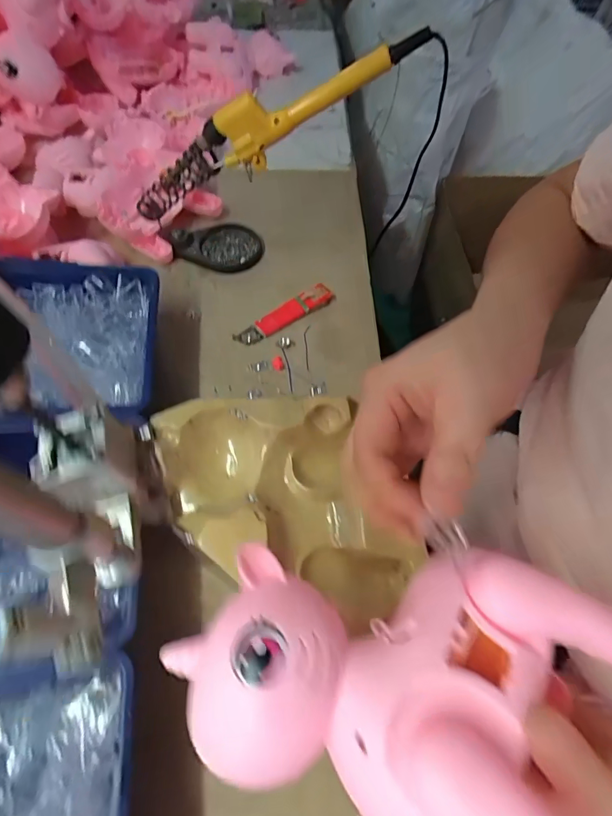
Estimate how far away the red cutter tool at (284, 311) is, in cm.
40.4
